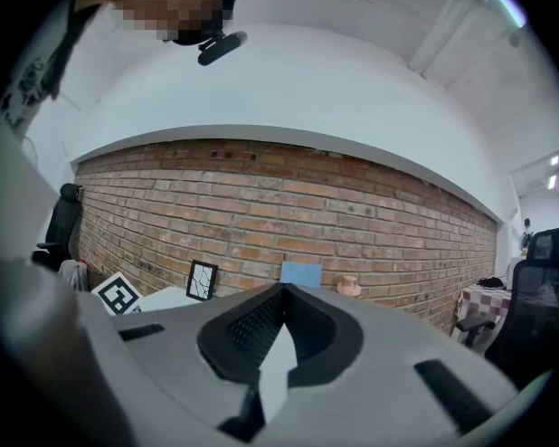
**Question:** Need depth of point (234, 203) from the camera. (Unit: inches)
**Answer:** Its depth is about 21.2 inches.

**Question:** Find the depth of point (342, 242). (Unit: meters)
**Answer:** I'd estimate 0.516 meters.

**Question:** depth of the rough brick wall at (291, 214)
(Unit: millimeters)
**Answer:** 530 millimeters or so.

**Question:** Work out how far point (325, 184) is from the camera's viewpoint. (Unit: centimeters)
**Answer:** 54.0 centimeters, roughly.

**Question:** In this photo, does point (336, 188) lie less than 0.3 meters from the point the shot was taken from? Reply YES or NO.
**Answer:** NO

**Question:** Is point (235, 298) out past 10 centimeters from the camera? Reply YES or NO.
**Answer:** NO

